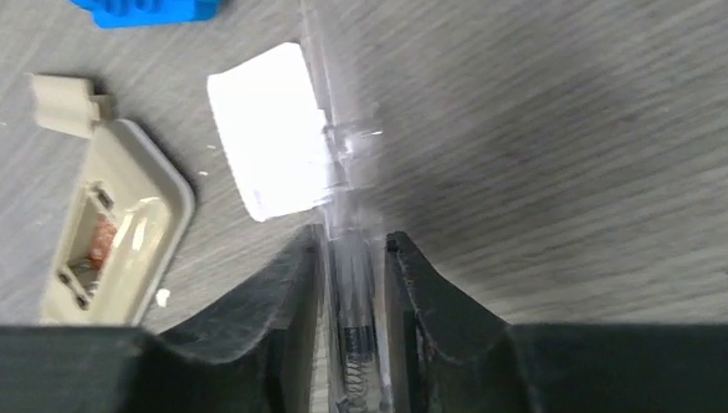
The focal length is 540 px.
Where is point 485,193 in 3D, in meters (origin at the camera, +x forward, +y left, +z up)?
(0.139, -0.031, 0.003)

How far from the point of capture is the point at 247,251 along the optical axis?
0.637 feet

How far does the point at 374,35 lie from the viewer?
144 millimetres

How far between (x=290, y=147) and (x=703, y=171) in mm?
108

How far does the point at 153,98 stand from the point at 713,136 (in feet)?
0.585

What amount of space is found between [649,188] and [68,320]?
231 mm

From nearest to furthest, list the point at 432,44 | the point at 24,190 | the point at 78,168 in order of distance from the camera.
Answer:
the point at 432,44
the point at 78,168
the point at 24,190

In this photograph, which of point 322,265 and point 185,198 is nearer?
point 322,265

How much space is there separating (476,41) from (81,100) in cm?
16.1

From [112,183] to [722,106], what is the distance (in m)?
0.184

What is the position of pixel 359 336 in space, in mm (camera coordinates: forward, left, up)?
(125, 1, -30)

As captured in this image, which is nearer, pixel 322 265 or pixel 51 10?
pixel 322 265

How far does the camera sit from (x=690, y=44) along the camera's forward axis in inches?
4.20

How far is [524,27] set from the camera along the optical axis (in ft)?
0.403

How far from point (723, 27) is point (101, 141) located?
190mm

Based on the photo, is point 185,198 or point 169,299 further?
point 169,299

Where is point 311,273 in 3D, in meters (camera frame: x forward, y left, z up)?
(0.125, 0.012, -0.015)

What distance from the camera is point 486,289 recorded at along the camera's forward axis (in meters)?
0.147

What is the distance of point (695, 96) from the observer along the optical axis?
0.109m

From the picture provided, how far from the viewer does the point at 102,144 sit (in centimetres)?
19.3

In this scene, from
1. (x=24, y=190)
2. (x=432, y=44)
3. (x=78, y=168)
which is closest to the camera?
(x=432, y=44)

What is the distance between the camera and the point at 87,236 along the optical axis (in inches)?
8.78

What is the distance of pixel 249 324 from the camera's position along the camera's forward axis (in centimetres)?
8.3
